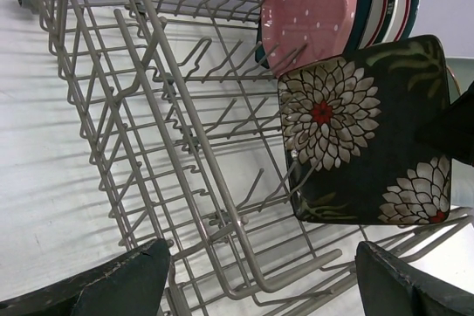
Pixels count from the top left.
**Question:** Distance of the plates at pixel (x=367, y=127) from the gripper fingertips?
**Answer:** About 29 cm.

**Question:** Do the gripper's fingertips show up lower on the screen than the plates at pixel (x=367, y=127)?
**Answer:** Yes.

